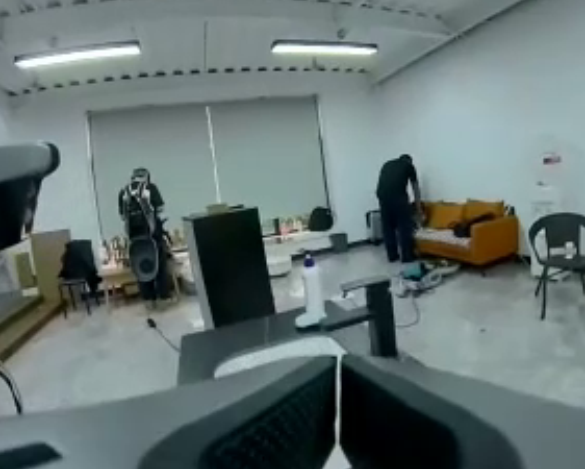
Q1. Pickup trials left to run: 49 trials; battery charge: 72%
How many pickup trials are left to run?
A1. There are 49 trials left to run.

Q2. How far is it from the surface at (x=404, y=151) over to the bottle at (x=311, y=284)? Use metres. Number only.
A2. 4.05

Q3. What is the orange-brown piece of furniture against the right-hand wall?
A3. A sofa

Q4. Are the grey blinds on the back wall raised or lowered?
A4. Lowered

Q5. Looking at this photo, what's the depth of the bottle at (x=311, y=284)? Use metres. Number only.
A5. 0.90

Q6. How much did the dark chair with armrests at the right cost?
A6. The photo can't show what the chair cost, so I can't tell.

